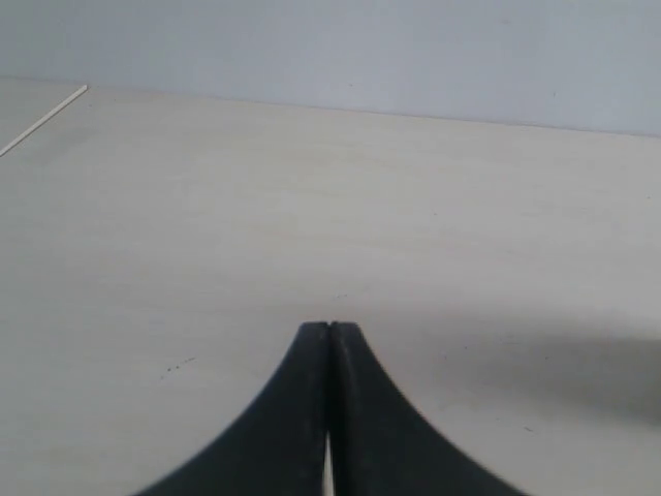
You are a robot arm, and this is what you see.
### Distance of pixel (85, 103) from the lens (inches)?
25.0 in

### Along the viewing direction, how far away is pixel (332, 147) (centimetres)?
57.7 cm

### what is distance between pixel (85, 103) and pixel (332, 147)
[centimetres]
31.7 cm

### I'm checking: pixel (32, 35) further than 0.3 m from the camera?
Yep

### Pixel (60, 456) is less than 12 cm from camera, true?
Nope

